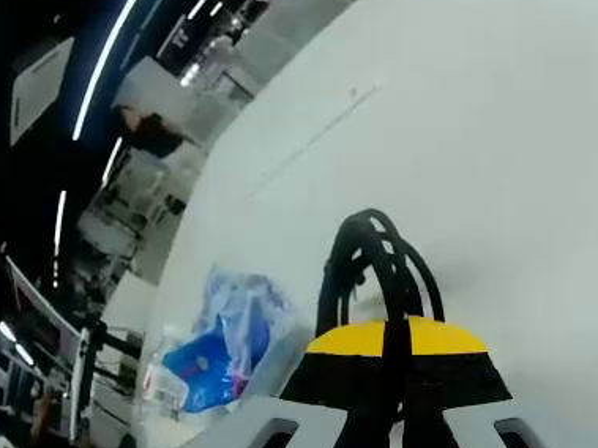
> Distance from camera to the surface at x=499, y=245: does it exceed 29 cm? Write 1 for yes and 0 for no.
0
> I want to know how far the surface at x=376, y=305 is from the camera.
about 21.4 cm
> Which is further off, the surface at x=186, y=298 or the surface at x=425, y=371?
the surface at x=186, y=298
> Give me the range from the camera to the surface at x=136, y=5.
about 384.0 cm
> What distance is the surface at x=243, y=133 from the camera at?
about 87.6 cm
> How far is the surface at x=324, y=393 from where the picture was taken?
about 7.2 cm
